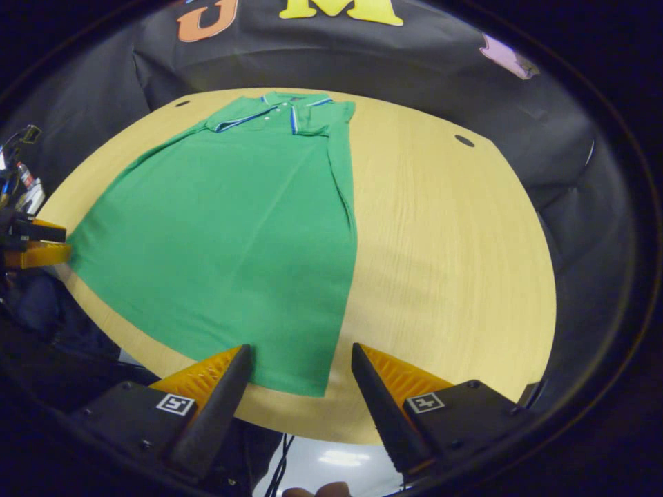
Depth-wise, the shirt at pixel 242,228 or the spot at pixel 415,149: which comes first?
The shirt at pixel 242,228 is nearer.
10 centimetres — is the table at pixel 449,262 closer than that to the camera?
no
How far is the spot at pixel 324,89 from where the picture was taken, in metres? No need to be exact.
Around 0.51 metres.
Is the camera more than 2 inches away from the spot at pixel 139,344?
yes
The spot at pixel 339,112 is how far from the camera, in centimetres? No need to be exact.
Its depth is about 38 centimetres.
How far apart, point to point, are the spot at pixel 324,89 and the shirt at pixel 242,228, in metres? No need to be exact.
Close to 0.62 metres.
